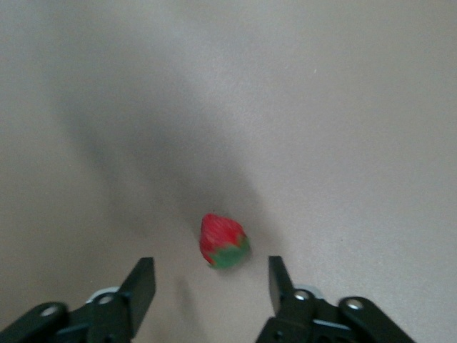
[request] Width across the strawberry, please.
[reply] 31 mm
